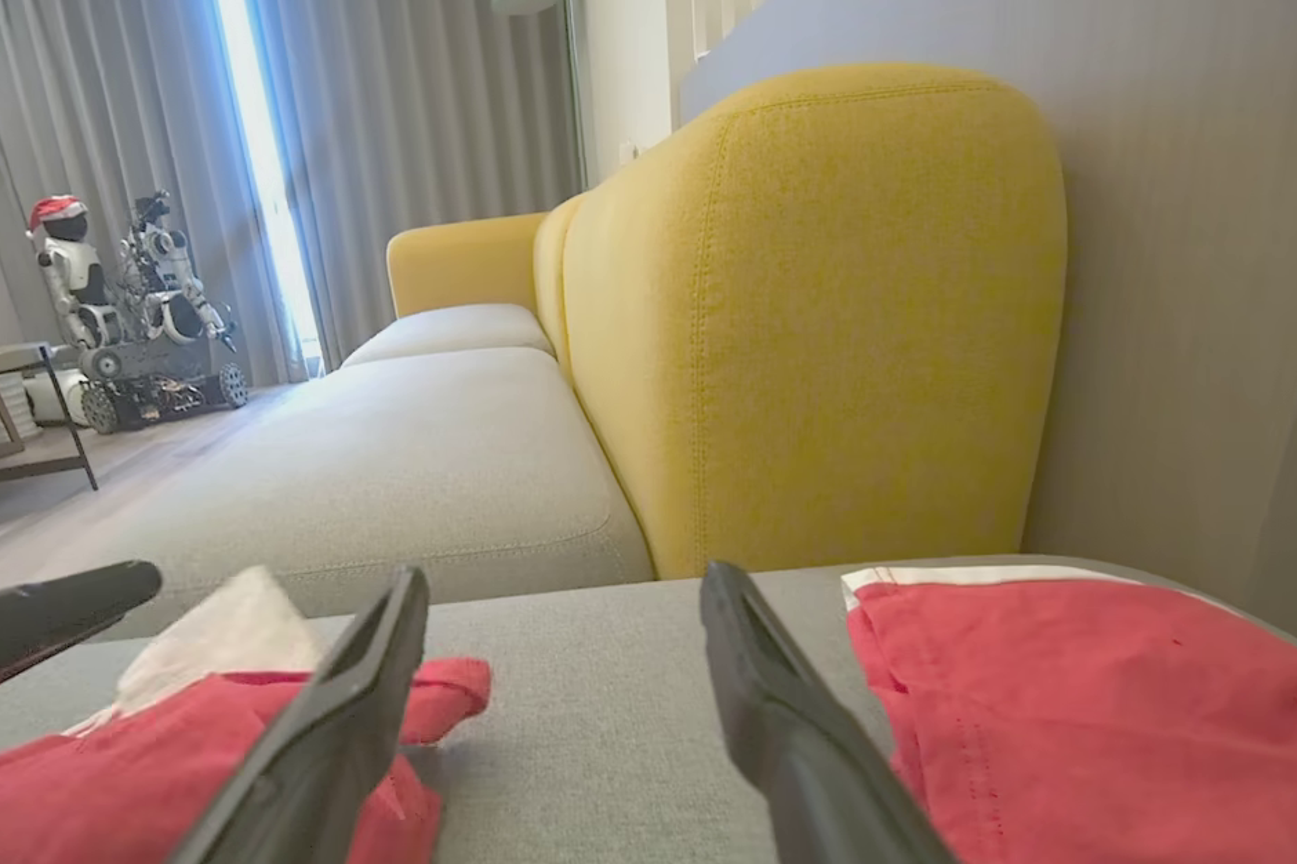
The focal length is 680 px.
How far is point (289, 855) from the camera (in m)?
0.065
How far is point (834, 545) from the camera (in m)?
0.557
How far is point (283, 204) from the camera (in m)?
3.375
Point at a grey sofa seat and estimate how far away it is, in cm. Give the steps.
Pixel: (421, 461)
Edge pixels: (155, 507), (606, 460)
Span in the image = sqrt((606 - 155)^2 + (507 - 460)^2) = 453 px
Actual span ≈ 49.3 cm
Depth = focal length * actual span / span in the image = 680 * 49.3 / 453 = 74.0 cm
